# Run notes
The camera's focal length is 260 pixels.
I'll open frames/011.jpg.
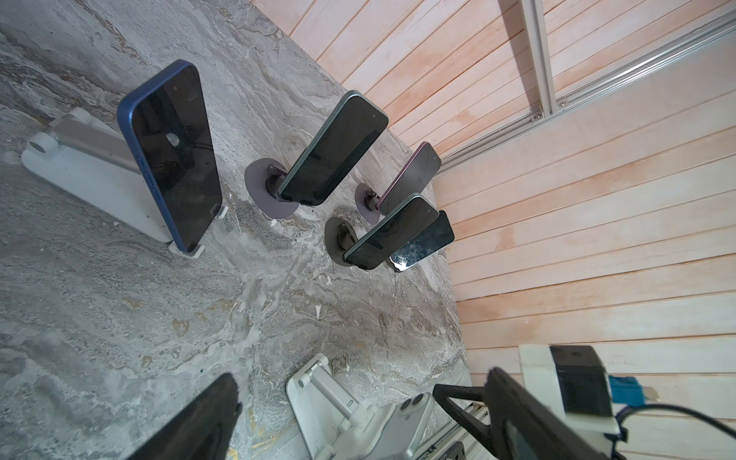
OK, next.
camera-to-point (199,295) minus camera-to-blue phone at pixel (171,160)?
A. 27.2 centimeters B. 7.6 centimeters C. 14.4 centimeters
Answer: B.
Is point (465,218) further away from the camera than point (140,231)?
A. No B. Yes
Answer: B.
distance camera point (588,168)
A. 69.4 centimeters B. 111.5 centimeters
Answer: A.
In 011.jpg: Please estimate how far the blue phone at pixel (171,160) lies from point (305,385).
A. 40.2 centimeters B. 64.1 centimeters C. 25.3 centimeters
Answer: C.
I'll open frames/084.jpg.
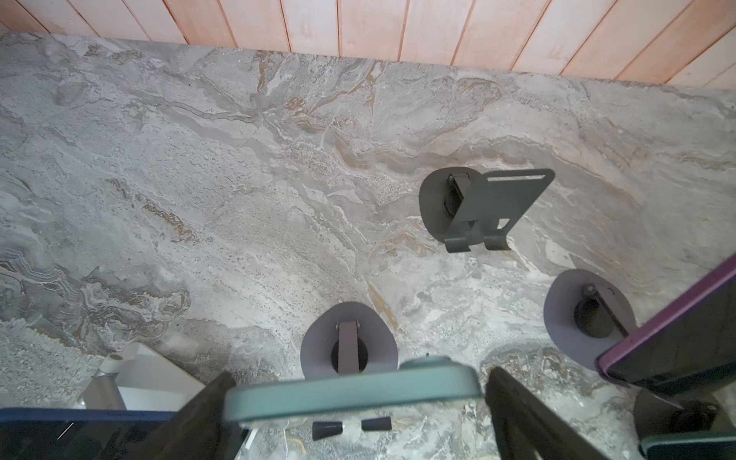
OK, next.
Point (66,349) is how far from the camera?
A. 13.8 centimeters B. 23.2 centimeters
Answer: B.
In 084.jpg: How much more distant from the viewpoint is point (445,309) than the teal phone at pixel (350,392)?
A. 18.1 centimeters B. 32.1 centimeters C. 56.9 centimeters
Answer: A.
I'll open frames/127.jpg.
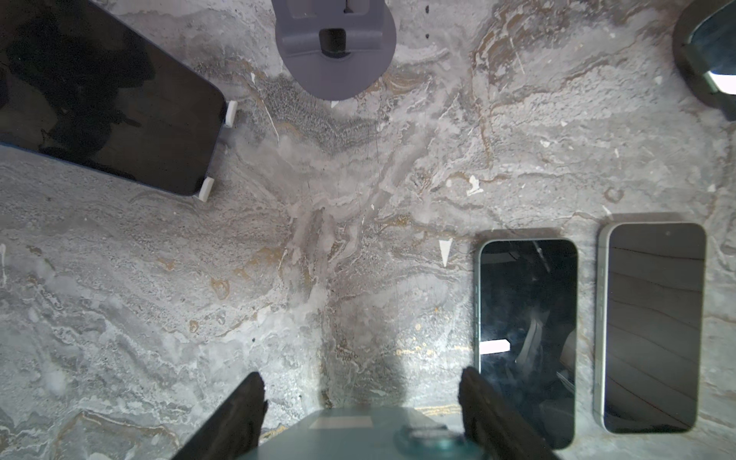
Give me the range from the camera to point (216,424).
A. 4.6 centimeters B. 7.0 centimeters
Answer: B.
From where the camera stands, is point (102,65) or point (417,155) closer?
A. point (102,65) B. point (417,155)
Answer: A.
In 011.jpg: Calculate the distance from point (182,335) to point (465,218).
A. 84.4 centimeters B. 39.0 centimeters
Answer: A.
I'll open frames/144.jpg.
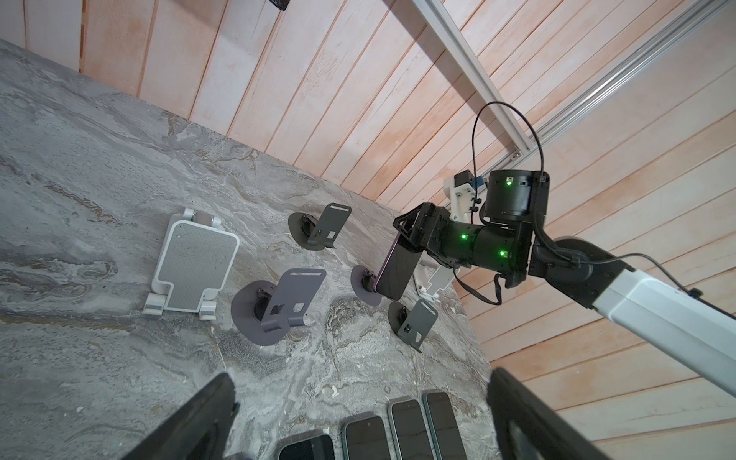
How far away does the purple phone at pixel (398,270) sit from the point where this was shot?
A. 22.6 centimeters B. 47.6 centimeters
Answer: B.
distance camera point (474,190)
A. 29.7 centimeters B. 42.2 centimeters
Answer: B.
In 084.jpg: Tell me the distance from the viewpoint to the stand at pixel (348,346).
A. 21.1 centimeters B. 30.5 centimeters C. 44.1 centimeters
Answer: A.
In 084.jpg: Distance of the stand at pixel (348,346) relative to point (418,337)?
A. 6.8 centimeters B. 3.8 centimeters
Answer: A.
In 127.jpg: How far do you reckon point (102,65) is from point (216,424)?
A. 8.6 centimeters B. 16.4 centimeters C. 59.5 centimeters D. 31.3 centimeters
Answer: B.
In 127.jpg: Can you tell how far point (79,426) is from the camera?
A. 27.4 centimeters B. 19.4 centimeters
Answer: B.
